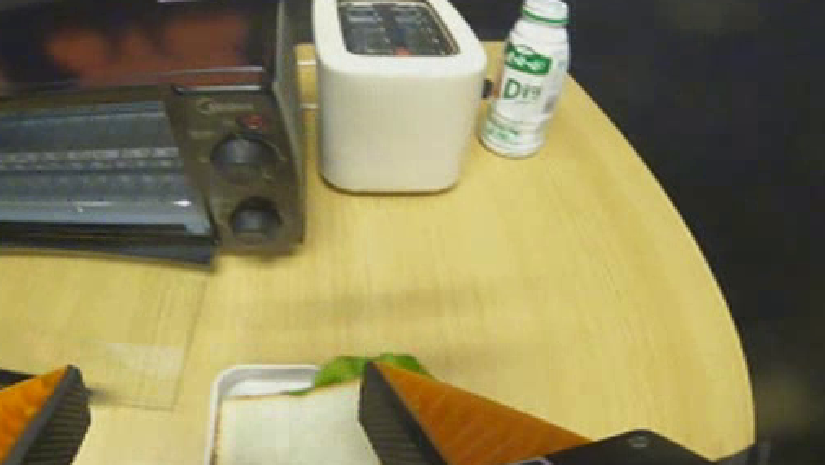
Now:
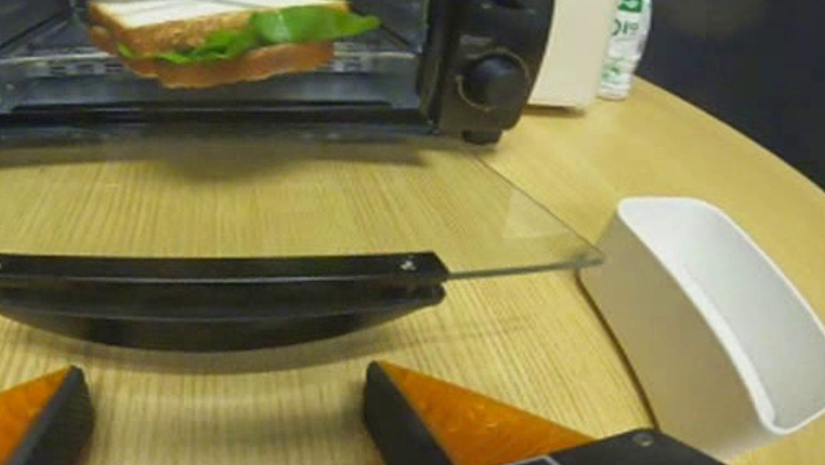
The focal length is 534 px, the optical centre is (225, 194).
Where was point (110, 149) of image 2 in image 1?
[10, 250]
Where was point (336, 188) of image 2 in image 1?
[129, 301]
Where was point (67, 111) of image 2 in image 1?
out of view
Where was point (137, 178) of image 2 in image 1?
[17, 282]
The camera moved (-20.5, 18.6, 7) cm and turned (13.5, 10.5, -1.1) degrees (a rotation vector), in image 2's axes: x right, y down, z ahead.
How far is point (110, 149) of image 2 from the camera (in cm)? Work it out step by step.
Match in image 1: (10, 250)
Lens distortion: too large to triangulate
Depth by eye ≈ 31.7 cm
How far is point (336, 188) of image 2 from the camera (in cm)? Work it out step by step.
Match in image 1: (129, 301)
Lens distortion: too large to triangulate
Depth by eye ≈ 27.8 cm
